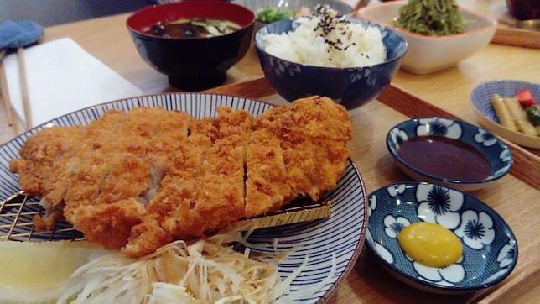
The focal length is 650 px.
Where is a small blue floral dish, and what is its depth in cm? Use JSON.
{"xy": [453, 216], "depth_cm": 45.0}
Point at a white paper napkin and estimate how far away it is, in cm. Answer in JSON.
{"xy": [62, 81], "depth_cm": 58.4}
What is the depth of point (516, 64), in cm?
66.6
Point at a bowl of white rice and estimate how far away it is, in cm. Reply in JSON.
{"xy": [329, 57], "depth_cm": 53.2}
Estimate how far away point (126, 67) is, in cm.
62.6
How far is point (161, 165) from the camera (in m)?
0.413
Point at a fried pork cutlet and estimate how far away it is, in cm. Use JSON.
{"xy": [182, 170], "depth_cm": 41.1}
